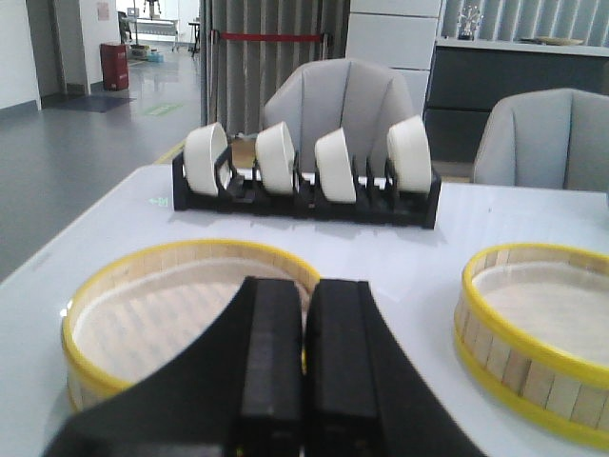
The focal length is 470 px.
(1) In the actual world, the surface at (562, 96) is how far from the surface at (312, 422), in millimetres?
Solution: 1199
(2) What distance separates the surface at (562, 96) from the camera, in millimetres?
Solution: 1077
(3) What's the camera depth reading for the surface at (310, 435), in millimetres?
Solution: 74
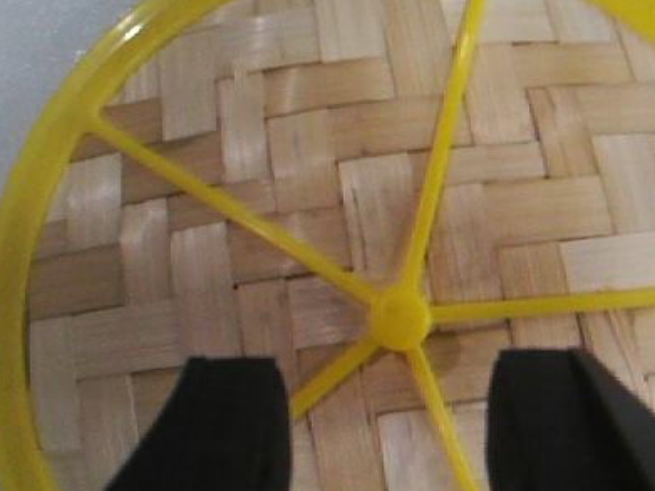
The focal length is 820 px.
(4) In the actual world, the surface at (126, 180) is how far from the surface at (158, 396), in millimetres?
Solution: 55
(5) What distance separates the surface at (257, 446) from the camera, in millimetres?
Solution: 93
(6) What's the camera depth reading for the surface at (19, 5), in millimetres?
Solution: 247
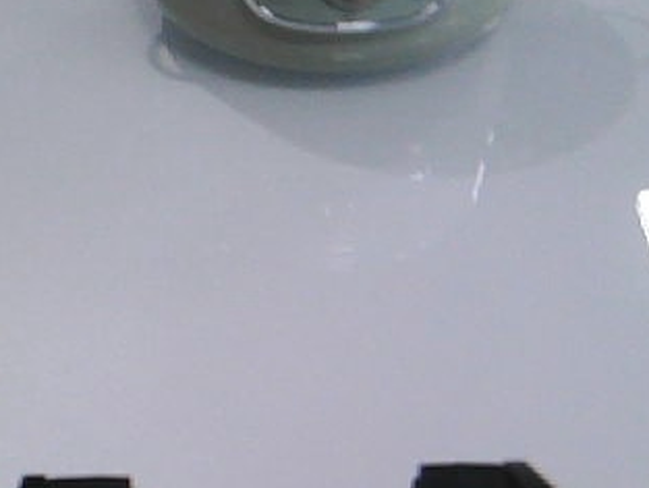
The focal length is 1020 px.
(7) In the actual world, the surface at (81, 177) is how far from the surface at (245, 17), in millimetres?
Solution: 129
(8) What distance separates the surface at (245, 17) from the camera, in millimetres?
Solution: 573
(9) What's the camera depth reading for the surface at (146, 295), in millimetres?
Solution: 468
